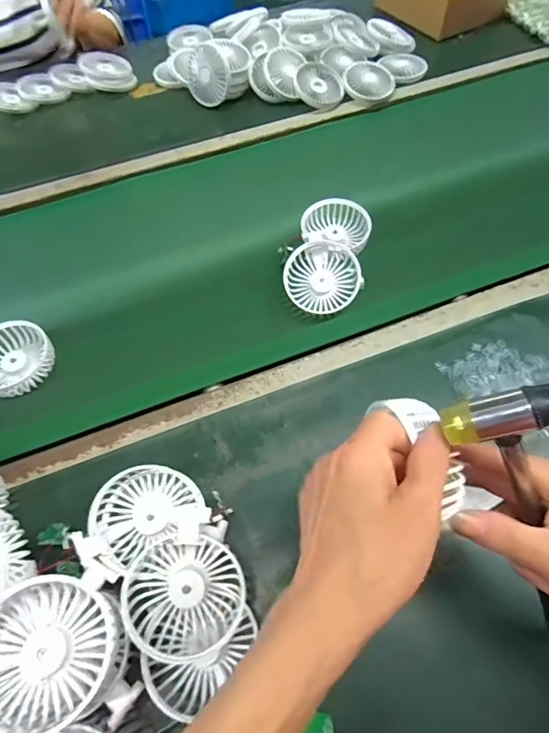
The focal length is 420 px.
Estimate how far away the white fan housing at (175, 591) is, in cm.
33.2
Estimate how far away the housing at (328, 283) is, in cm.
51.8
